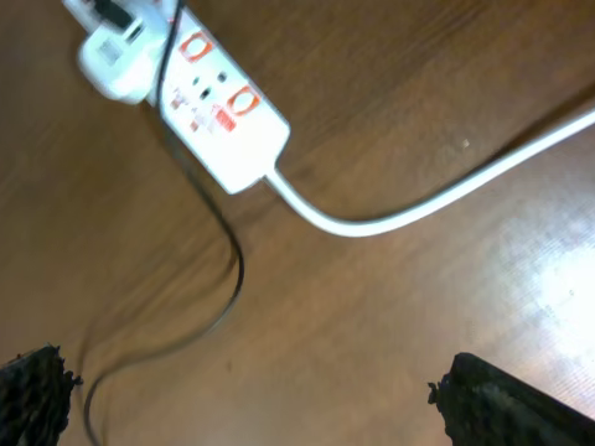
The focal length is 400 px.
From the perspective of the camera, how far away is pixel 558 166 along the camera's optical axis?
0.30 meters

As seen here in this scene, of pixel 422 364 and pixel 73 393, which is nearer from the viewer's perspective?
pixel 422 364

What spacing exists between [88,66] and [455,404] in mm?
291

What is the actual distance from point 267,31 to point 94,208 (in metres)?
0.21

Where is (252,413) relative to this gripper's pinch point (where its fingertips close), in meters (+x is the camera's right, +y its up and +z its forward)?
(-0.030, -0.129, 0.249)

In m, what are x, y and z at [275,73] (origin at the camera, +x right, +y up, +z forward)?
(-0.017, 0.116, 0.311)

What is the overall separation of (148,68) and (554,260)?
1.064ft

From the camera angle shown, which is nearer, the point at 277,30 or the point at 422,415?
the point at 277,30

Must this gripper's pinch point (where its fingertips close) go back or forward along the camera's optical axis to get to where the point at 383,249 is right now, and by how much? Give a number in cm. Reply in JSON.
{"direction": "forward", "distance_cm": 22.6}

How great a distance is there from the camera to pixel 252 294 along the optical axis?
1.090 ft

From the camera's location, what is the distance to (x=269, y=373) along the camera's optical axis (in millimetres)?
338

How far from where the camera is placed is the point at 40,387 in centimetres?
7.9

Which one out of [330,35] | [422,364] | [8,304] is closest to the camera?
[330,35]

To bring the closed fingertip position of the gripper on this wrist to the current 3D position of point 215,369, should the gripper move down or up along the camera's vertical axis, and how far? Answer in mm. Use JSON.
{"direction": "down", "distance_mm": 92}

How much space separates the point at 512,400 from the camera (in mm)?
76

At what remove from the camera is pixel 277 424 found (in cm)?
34.3

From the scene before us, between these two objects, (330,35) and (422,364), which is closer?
(330,35)

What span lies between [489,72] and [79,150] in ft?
1.08

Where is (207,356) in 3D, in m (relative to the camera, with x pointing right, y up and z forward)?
(-0.078, -0.115, 0.341)

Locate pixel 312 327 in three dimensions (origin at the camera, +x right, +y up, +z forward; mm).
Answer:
(12, -85, 331)

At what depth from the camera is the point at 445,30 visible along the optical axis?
29.9cm

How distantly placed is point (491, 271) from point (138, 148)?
0.30 meters

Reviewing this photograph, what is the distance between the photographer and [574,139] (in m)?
0.30

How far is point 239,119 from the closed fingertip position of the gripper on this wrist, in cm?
22.7

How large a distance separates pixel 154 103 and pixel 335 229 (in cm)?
16.9

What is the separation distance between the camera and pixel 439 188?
0.31 m

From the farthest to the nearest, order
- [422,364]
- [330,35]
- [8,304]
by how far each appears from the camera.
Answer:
1. [8,304]
2. [422,364]
3. [330,35]
